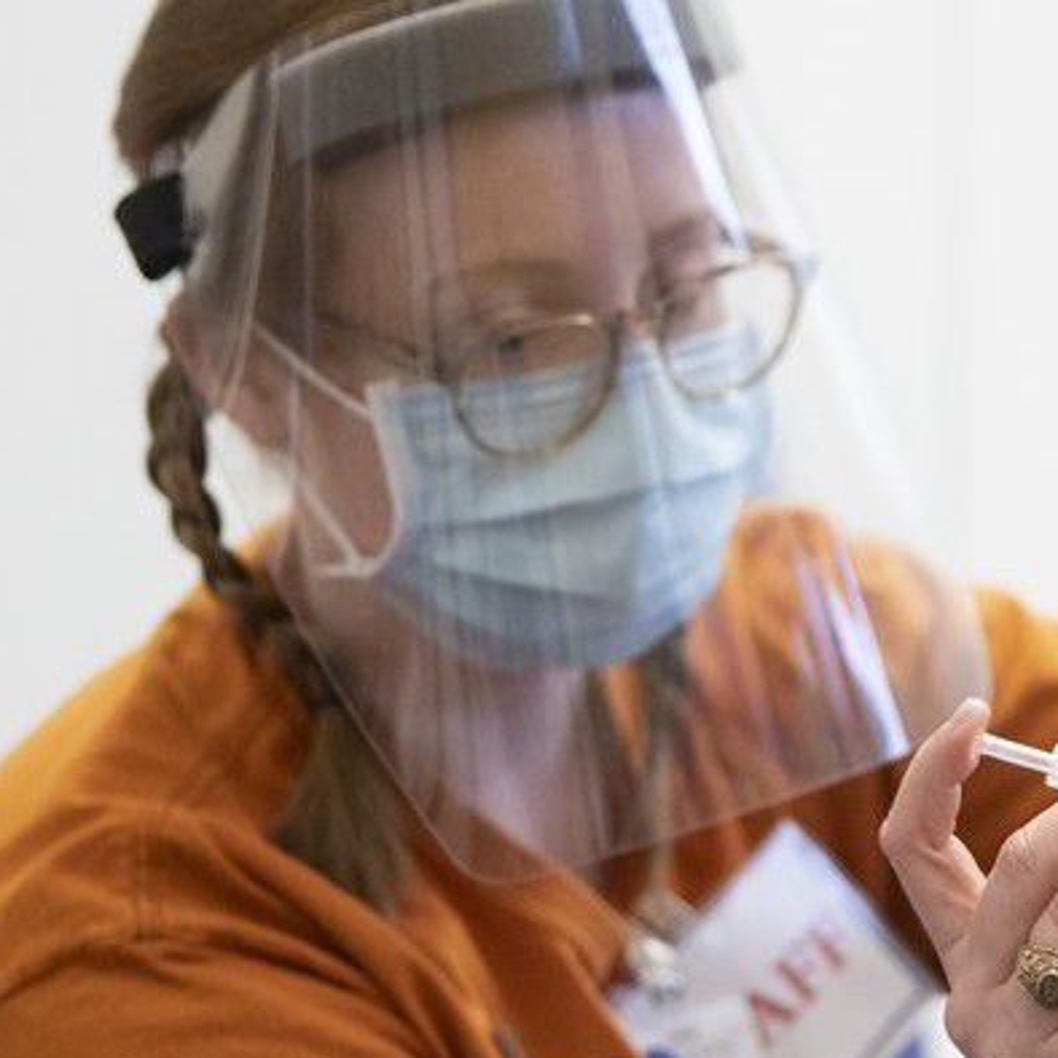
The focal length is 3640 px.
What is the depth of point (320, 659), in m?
1.004
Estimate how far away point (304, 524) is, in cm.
99.6
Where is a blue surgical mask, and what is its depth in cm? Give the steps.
Position in the image: (562, 508)
Endpoints: (326, 567), (766, 444)
Span in the image = √((766 − 326)² + (567 − 444)²) = 457 px
True span ≈ 12.4 cm
Distance = focal length × true span / span in the image = 3640 × 12.4 / 457 = 98.8 cm
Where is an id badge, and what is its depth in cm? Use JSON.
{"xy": [798, 978], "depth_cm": 111.0}
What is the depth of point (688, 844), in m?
1.078
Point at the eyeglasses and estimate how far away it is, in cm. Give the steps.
Position in the image: (602, 337)
Endpoints: (328, 326), (812, 277)
Span in the image = √((812 − 328)² + (326 − 277)²) = 486 px
True span ≈ 13.0 cm
Distance = focal length × true span / span in the image = 3640 × 13.0 / 486 = 97.4 cm
